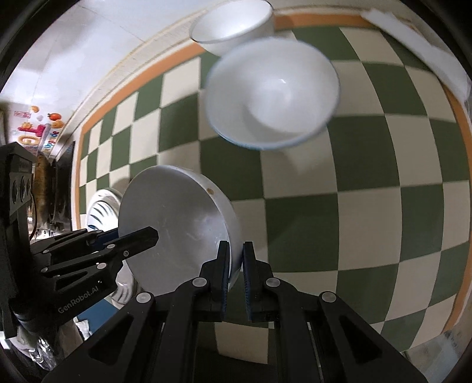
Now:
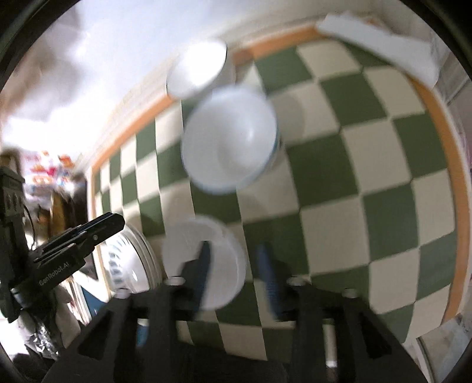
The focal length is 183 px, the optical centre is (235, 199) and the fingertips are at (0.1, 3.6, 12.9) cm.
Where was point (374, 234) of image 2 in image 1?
[407, 232]
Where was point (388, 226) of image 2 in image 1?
[419, 225]
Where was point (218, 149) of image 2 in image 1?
[244, 108]
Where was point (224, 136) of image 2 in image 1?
[256, 94]
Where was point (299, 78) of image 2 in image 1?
[341, 57]
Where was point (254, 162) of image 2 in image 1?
[293, 126]
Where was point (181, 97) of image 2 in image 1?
[205, 48]
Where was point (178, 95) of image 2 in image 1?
[202, 45]
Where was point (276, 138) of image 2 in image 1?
[336, 96]
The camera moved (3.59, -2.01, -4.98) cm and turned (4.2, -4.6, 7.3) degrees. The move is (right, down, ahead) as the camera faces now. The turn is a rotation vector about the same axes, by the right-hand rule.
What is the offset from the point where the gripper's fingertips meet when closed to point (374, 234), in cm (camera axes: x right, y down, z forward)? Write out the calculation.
In image 1: (407, 232)
Lens distortion: too large to triangulate
Estimated depth ≈ 15.7 cm
Right of the camera ≈ 15.6 cm
Down from the camera ≈ 3.9 cm
Offset = (right, down, depth) - fingertips = (15.6, 3.9, 15.7) - (0.1, 3.6, 12.9) = (15.5, 0.3, 2.8) cm
Would the fingertips close on that exact spot? no
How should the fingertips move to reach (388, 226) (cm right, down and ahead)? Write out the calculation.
In image 1: (419, 225)
Lens distortion: too large to triangulate
Estimated depth ≈ 14.9 cm
Right of the camera ≈ 17.2 cm
Down from the camera ≈ 3.0 cm
Offset = (right, down, depth) - fingertips = (17.2, 3.0, 14.9) - (0.1, 3.6, 12.9) = (17.1, -0.6, 2.0) cm
Would the fingertips close on that exact spot? no
